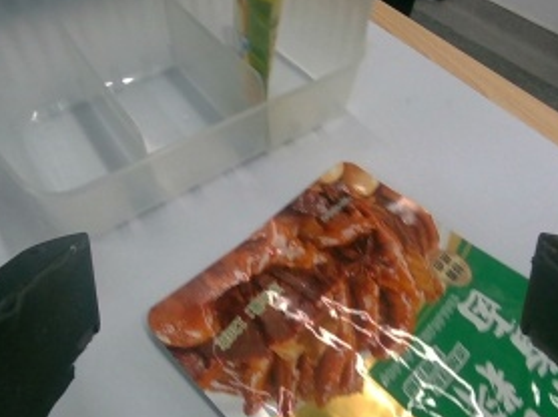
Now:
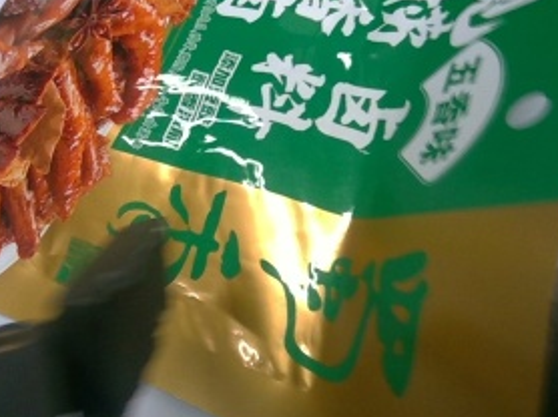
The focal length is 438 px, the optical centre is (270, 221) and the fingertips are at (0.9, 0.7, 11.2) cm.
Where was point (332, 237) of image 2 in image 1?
out of view
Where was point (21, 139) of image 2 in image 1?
[301, 327]
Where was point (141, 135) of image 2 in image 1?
[389, 374]
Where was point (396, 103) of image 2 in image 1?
out of view
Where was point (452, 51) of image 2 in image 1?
out of view
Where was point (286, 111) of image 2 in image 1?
[493, 413]
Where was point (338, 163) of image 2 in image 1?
out of view
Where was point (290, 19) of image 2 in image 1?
[505, 342]
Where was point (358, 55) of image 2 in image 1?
[544, 394]
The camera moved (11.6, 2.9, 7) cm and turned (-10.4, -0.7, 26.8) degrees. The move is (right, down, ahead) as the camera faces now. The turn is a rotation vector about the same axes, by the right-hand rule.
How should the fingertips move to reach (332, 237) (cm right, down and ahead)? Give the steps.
Match in image 1: out of view, so can't triangulate
Depth by eye ≈ 11.2 cm
Right of the camera = (x - centre x) · depth / focal length = (332 - 270) · 11.2 / 438 = 1.6 cm
Down from the camera = (y - centre y) · depth / focal length = (237 - 221) · 11.2 / 438 = 0.4 cm
From the fingertips = (right, down, depth) - fingertips = (1.6, 0.4, 11.2) - (0.9, 0.7, 11.2) = (0.7, -0.3, 0.0) cm
Between the fingers? yes
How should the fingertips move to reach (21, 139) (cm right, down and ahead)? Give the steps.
Match in image 1: (301, 327)
Lens distortion: small
With the camera's turn undone = (301, 327) rotated by (10.4, 0.7, -26.8) degrees = (331, 223)
Parallax in x = 331 - 21 = 310 px
Pixels from centre = 331 - 270 = 61 px
Depth = (focal length · move right - pixels from centre · move ahead) / parallax = (438 · 11.6 - 61 · 7) / 310 = (5080.8 - 427) / 310 = 4653.8 / 310 = 15.0 cm
Right of the camera = (x - centre x) · depth / focal length = (21 - 270) · 15.0 / 438 = -8.5 cm
Down from the camera = (y - centre y) · depth / focal length = (139 - 221) · 15.0 / 438 = -2.8 cm
From the fingertips = (right, down, depth) - fingertips = (-8.5, -2.8, 15.0) - (0.9, 0.7, 11.2) = (-9.4, -3.5, 3.8) cm
Between the fingers? no
